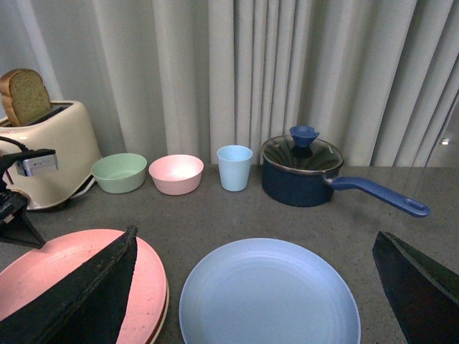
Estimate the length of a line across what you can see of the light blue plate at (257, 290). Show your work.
Real span ≈ 22.0 cm
Edge pixels: (182, 290), (349, 290)
Span in the image = 349 - 182 = 167 px
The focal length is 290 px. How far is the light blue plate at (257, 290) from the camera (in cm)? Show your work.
Depth = focal length × real span / span in the image = 290 × 22.0 / 167 = 38.2 cm
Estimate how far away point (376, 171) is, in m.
0.70
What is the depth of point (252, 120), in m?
0.66
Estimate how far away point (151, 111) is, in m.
0.69
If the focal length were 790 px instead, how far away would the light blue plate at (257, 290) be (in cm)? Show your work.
Depth = focal length × real span / span in the image = 790 × 22.0 / 167 = 104.1 cm
